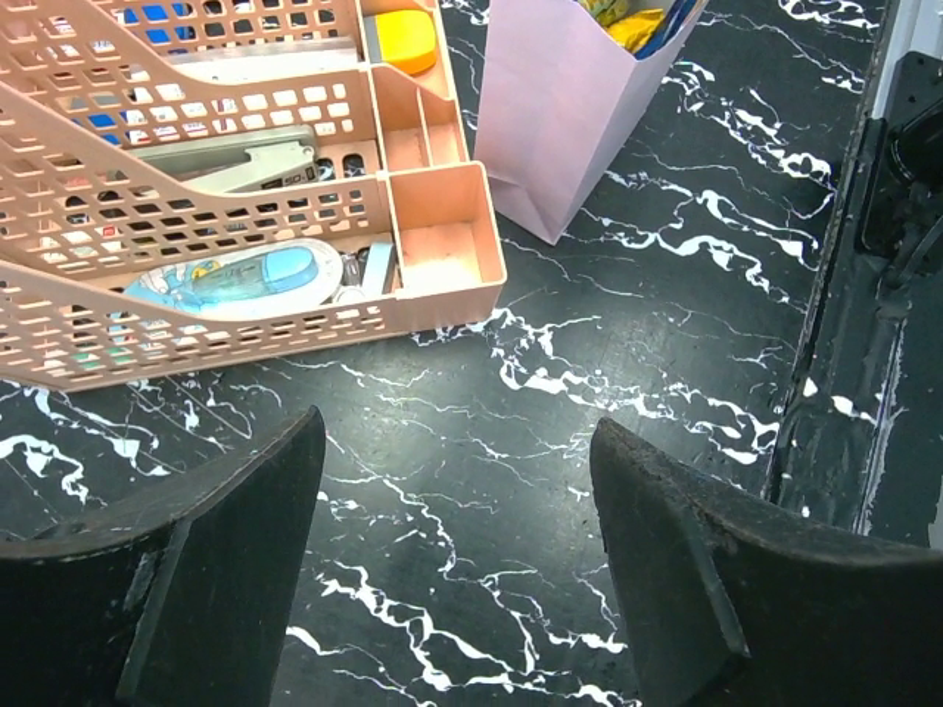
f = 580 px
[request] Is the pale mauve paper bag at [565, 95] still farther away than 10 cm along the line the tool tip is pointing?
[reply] yep
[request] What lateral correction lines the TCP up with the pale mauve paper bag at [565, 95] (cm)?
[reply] right by 5.6 cm
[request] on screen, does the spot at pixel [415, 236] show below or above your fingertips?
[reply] above
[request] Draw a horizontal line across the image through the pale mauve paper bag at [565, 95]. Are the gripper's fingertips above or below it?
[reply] below
